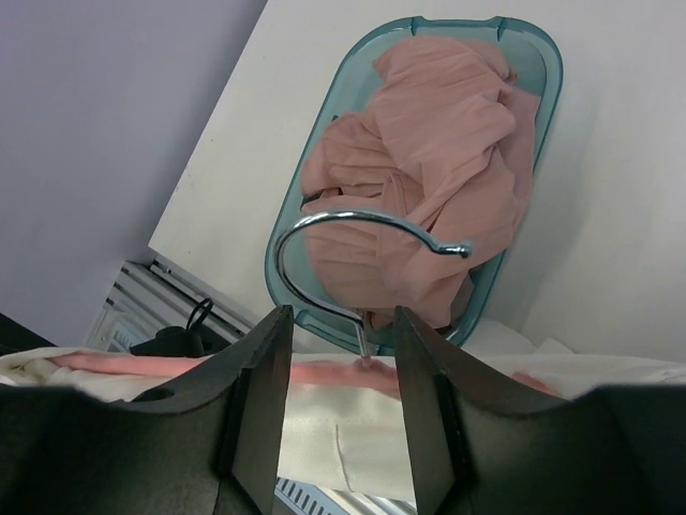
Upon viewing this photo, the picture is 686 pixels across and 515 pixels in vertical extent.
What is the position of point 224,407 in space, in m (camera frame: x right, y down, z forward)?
(-0.021, 0.024, 0.071)

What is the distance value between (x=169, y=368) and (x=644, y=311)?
16.07 inches

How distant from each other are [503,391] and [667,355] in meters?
0.39

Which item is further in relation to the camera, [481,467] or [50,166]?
[50,166]

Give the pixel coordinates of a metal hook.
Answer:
[354, 216]

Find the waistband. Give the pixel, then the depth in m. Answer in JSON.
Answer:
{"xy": [343, 440], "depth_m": 0.179}

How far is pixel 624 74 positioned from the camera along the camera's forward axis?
1.439 ft

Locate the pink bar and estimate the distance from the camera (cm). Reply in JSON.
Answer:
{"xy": [332, 373], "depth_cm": 17.1}

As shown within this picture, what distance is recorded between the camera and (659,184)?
40.2 cm

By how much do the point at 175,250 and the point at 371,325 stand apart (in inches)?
15.14

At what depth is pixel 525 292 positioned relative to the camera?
43.4 centimetres

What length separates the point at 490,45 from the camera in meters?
0.43

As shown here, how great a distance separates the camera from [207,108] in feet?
2.43

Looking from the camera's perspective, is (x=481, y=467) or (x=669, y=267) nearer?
(x=481, y=467)

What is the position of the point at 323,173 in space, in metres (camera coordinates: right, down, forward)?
(-0.026, -0.095, 0.452)

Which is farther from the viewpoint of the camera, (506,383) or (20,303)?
(20,303)

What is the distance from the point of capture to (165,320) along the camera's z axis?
649 mm

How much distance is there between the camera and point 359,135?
43.3cm

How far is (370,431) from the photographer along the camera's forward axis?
178 millimetres

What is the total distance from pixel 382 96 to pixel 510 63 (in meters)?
0.14
